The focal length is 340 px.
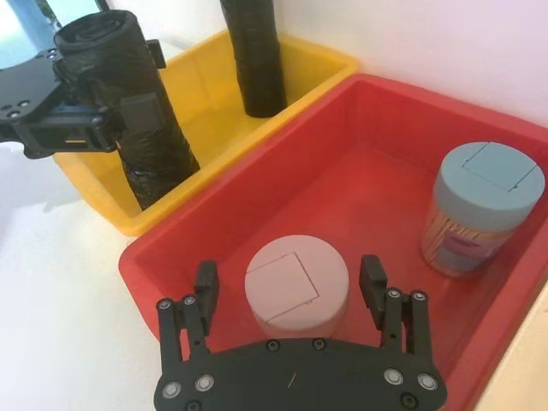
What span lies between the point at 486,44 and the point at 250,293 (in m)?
0.223

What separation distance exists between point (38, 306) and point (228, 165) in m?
0.194

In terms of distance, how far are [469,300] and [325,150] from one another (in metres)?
0.159

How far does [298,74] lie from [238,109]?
8.2 centimetres

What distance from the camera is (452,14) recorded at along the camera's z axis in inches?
8.88

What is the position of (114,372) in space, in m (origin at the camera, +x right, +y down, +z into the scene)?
(-0.110, 0.113, 0.227)

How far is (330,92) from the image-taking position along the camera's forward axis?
0.279 meters

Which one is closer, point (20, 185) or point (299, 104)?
point (299, 104)

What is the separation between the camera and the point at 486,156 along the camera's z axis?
0.599 ft

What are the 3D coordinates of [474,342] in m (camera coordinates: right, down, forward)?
(0.082, 0.057, 0.138)

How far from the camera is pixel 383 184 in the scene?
28.9 centimetres

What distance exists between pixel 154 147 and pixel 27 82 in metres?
0.078

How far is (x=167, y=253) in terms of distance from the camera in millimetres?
216

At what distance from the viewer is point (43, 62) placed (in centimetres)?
20.3

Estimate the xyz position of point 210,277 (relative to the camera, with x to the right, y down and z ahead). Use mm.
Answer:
(-31, 35, 161)

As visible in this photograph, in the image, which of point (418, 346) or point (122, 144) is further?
point (122, 144)

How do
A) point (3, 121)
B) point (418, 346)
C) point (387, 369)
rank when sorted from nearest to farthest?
point (387, 369)
point (418, 346)
point (3, 121)

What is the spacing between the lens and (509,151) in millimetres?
182

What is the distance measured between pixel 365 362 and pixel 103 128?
0.167m

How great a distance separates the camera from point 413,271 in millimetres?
236

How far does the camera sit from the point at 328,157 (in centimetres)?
30.3

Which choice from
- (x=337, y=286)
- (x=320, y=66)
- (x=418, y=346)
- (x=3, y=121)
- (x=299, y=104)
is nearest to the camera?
(x=418, y=346)

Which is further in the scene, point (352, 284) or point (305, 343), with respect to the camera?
point (352, 284)
